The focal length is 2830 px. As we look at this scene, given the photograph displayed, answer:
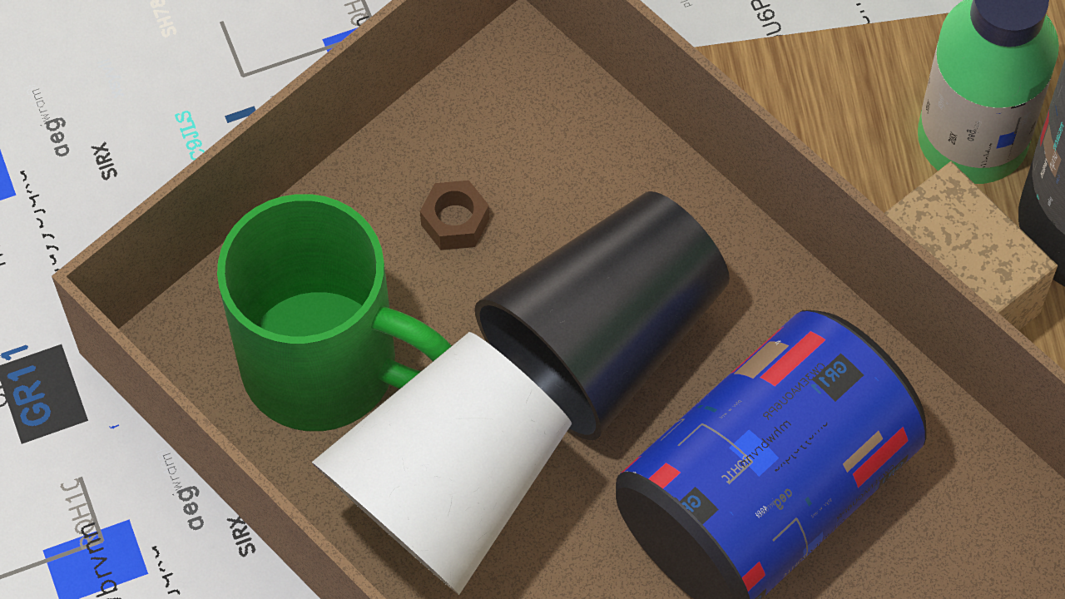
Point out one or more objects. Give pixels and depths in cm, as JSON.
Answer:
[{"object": "can", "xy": [772, 459], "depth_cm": 109.3}, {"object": "mug", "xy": [308, 292], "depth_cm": 120.1}]

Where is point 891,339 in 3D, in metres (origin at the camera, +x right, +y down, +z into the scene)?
(0.152, 0.017, 1.195)

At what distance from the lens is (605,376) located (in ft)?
3.69

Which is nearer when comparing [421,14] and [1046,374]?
[1046,374]

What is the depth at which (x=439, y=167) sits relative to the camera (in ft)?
4.04

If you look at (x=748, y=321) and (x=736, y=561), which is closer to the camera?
(x=736, y=561)

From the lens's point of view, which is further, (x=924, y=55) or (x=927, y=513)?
(x=924, y=55)

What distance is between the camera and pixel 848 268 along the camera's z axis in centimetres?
119.3

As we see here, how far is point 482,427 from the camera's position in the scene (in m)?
1.07

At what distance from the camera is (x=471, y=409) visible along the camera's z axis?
107.6 centimetres

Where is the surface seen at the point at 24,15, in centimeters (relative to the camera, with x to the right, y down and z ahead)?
(-22.8, -12.8, 127.0)

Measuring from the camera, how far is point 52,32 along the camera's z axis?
126.7 cm

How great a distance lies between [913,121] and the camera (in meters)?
1.24

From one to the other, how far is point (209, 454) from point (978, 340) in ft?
1.03

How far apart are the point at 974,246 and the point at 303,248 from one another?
277 mm

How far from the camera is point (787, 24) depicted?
126.6 cm

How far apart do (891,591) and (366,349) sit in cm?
23.5

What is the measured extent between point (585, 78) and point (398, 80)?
8.3 centimetres
